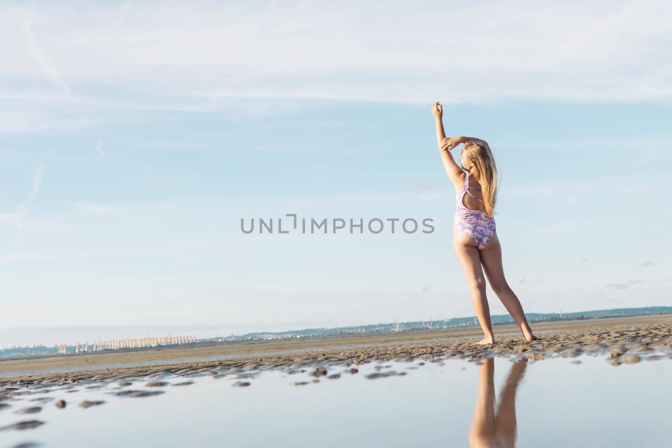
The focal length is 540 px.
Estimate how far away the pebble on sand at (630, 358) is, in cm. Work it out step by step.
Edge pixels: (620, 358), (640, 359)
Actual size ≈ 18.5 cm
Apparent size = sqrt((640 - 620)^2 + (359 - 358)^2) = 20 px
Depth = focal length * actual size / apparent size = 540 * 18.5 / 20 = 499.5 cm
